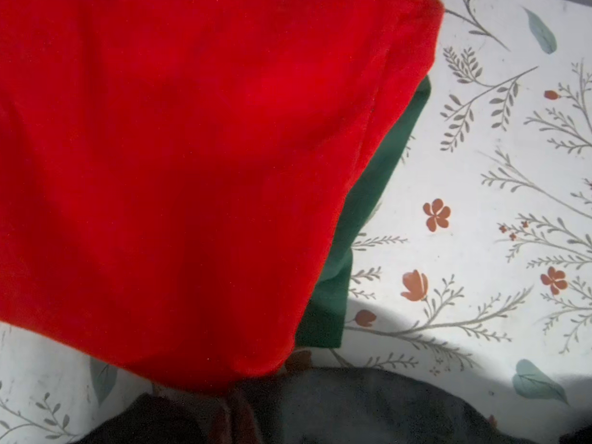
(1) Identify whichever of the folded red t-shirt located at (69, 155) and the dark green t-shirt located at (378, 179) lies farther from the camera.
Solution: the dark green t-shirt
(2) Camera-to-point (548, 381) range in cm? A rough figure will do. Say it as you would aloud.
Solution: twenty centimetres
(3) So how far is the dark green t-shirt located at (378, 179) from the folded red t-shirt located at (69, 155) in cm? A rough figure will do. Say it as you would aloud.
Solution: fourteen centimetres
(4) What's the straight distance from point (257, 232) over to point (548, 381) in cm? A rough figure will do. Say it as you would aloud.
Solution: nineteen centimetres
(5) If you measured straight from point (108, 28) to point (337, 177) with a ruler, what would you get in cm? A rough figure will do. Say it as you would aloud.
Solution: ten centimetres
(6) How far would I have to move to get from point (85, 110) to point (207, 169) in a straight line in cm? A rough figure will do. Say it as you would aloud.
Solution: five centimetres
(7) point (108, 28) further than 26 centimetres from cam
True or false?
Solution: false
